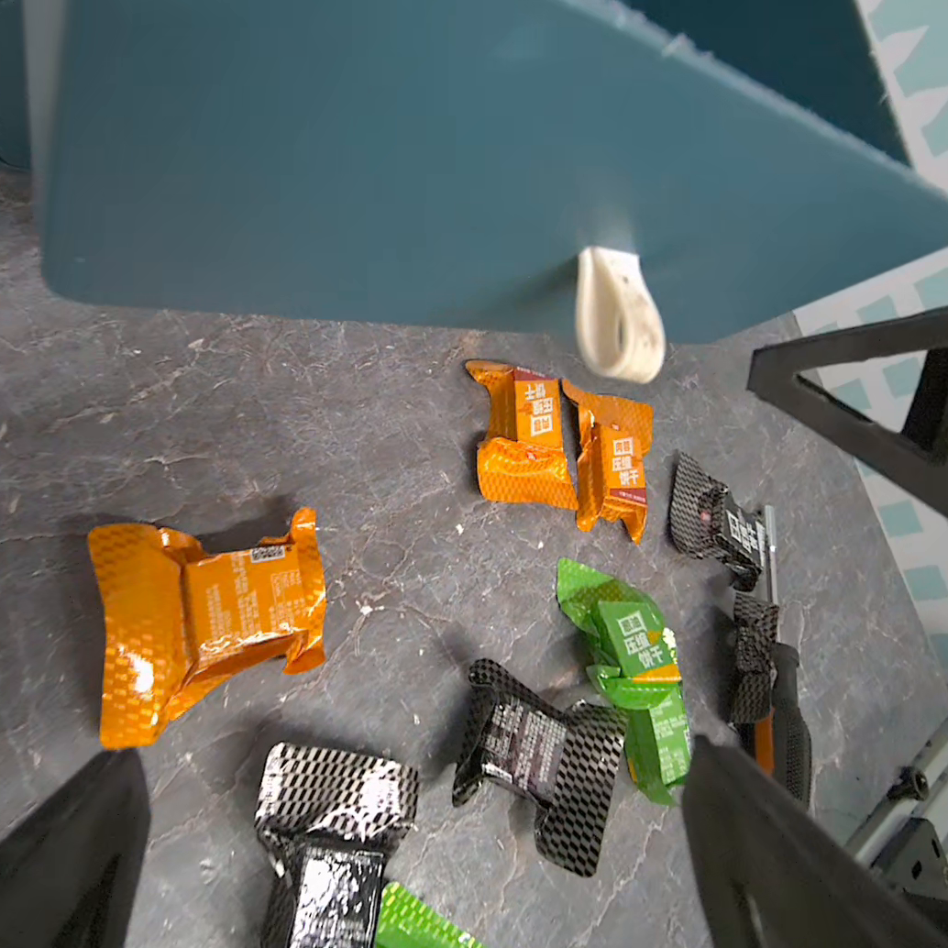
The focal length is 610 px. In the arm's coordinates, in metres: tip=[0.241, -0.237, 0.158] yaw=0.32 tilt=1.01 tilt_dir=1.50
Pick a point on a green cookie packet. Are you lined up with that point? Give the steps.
Green cookie packet: at (613, 614)
Going straight down, the gripper lands at: (180, 767)
Offset right in the image ≈ 0.198 m
Offset up in the image ≈ 0.062 m
Image right, in the arm's axes = (cos(yaw), sin(yaw)) = (cos(0.32), sin(0.32)) = (0.949, 0.315)
Image up, in the arm's axes = (-sin(yaw), cos(yaw)) = (-0.315, 0.949)
Move = offset right × image right + offset up × image up = 0.198 × (0.949, 0.315) + 0.062 × (-0.315, 0.949) = (0.168, 0.121) m
New position = tip + move = (0.241, -0.237) + (0.168, 0.121) = (0.409, -0.116) m
Length of the move = √(0.168² + 0.121²) = 0.207 m
Lined up (within 0.02 m)? 0.207 ≥ 0.02, so no
